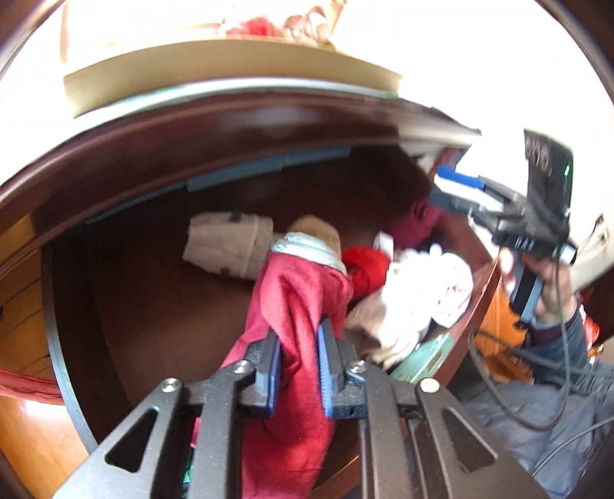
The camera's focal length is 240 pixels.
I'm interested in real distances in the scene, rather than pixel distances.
the spot at pixel (298, 248) to the spot at pixel (284, 428) straight line ... 0.095 m
the spot at pixel (313, 378) to the spot at pixel (373, 392) dist ... 0.029 m
the spot at pixel (284, 428) depth value ... 0.078 m
true distance the spot at pixel (304, 97) to the spot at pixel (323, 130) ... 0.040 m
